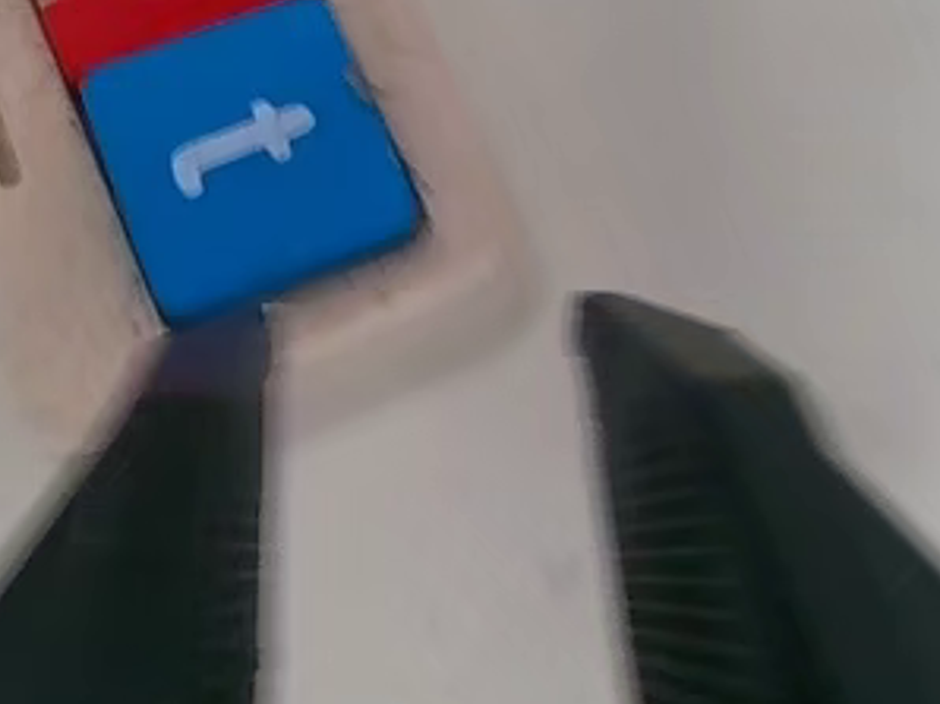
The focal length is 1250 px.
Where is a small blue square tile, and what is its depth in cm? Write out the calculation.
Pixel: (253, 168)
Edge pixels: (121, 207), (374, 109)
Size in pixels = √((374 - 121)² + (207 - 109)²) = 271 px
True size ≈ 2.9 cm
Distance = focal length × true size / size in pixels = 1250 × 2.9 / 271 = 13.4 cm
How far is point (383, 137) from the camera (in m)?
0.135
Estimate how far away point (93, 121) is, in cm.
13.5
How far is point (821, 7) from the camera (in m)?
0.162
